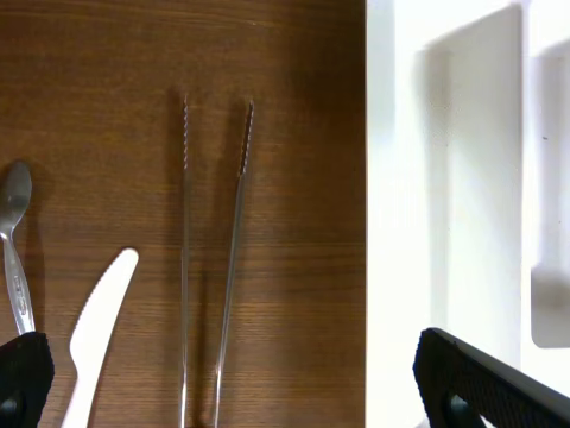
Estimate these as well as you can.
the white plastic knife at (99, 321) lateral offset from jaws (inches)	left: 3
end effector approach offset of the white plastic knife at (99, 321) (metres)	0.11
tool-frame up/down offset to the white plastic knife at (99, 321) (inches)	down: 4
